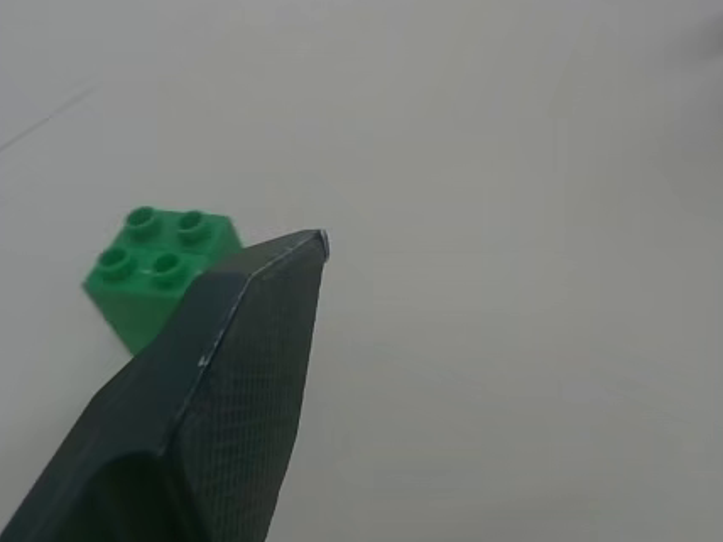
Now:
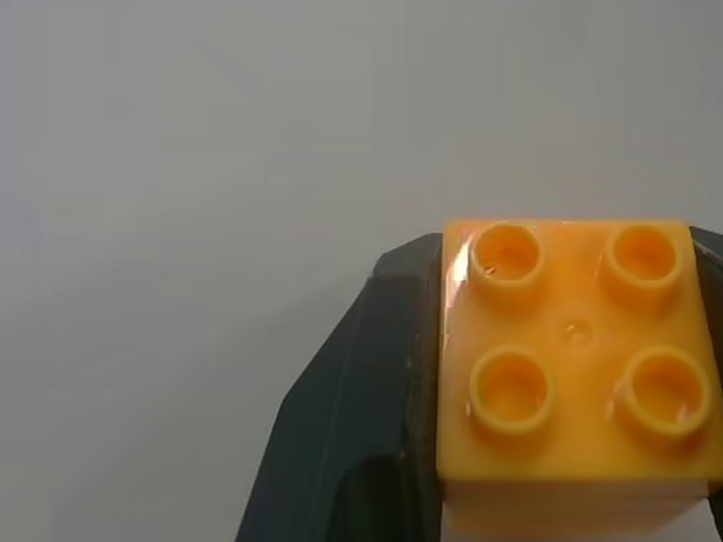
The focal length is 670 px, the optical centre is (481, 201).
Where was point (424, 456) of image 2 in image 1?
on the gripper
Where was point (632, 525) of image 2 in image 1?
out of view
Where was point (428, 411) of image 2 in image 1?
on the gripper
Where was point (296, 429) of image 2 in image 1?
on the gripper
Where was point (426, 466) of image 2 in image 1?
on the gripper
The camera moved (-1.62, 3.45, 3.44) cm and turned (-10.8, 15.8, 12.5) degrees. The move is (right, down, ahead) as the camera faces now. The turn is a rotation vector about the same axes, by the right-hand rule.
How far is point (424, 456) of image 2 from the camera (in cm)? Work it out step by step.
Same point in image 1: it moves with the camera, so can't triangulate
Depth by eye ~ 6.7 cm
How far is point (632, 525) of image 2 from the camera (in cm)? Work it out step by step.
Same point in image 1: out of view, so can't triangulate
Depth by eye ~ 8.9 cm
